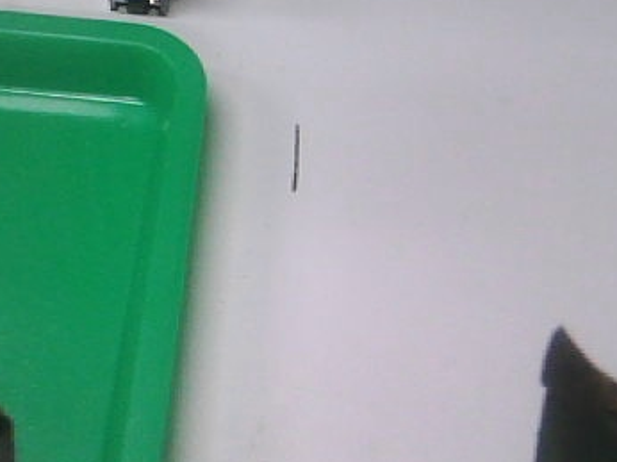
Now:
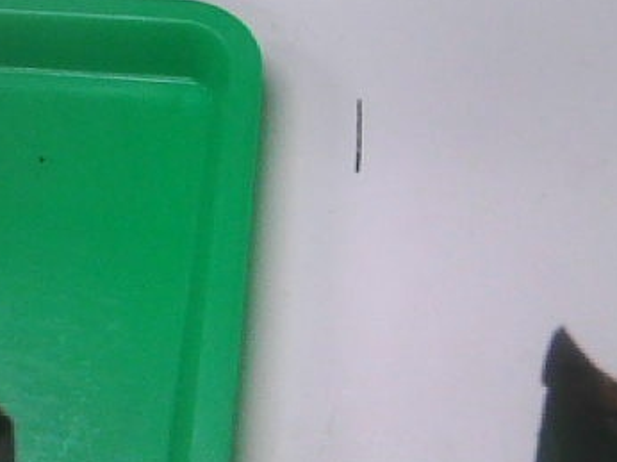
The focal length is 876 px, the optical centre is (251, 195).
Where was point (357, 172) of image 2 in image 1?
[294, 190]
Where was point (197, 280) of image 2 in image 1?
[137, 286]
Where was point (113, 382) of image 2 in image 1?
[50, 383]
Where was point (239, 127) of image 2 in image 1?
[183, 142]
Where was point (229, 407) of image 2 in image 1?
[163, 403]
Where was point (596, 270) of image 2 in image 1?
[515, 287]
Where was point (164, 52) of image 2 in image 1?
[114, 72]
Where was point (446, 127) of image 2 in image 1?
[379, 153]
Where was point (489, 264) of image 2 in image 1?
[416, 280]
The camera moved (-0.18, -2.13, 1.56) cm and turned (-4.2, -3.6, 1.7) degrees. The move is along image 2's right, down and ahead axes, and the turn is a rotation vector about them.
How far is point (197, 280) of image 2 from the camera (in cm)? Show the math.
Match in image 1: (137, 286)
Lens distortion: small
With the camera's turn undone = (137, 286) rotated by (4.2, 3.6, -1.7) degrees = (195, 224)
Disparity in y = 224 - 280 = -56 px
Pixels from centre = 224 - 195 = 29 px
Depth = (focal length · move down - pixels from centre · move ahead) / disparity = (876 · (-2.13) - 29 · 1.56) / (-56) = (-1865.88 - 45.24) / (-56) = -1911.12 / (-56) = 34.1 cm
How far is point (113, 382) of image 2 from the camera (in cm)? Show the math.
Match in image 1: (50, 383)
Lens distortion: small
With the camera's turn undone = (50, 383) rotated by (4.2, 3.6, -1.7) degrees = (114, 320)
Disparity in y = 320 - 382 = -62 px
Pixels from centre = 320 - 195 = 125 px
Depth = (focal length · move down - pixels from centre · move ahead) / disparity = (876 · (-2.13) - 125 · 1.56) / (-62) = (-1865.88 - 195) / (-62) = -2060.88 / (-62) = 33.2 cm
